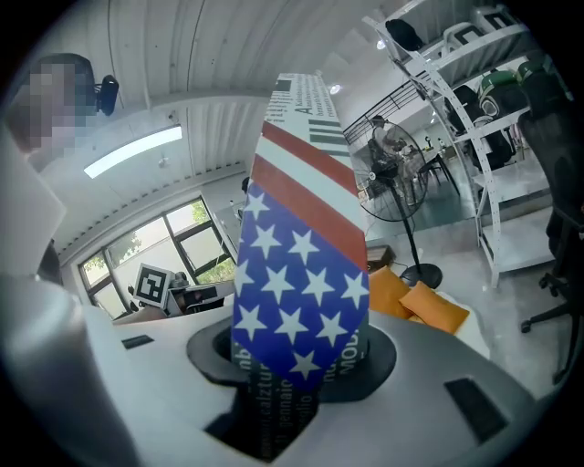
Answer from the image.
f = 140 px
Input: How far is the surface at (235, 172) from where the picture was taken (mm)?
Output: Roughly 3030 mm
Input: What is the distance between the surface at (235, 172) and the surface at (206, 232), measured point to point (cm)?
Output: Roughly 155.7 cm
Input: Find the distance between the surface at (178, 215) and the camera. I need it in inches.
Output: Roughly 102.9 in
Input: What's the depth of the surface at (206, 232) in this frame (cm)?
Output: Roughly 288.4 cm
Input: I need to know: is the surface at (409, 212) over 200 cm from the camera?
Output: No
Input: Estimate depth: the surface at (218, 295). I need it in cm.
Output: Roughly 22.5 cm
